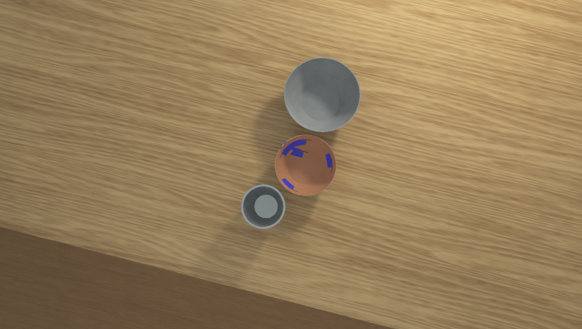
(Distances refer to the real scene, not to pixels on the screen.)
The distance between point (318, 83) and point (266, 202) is 0.227m.
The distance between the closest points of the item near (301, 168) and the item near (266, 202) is 0.011m.
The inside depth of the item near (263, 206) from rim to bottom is 0.066m.
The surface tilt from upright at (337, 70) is 28 degrees.
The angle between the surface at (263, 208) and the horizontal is 0 degrees.
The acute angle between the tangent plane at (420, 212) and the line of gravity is 90 degrees.
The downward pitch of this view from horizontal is 84 degrees.
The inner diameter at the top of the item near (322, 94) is 0.122m.
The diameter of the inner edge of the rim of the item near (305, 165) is 0.098m.
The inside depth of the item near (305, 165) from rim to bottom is 0.041m.
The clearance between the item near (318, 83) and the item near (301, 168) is 0.008m.
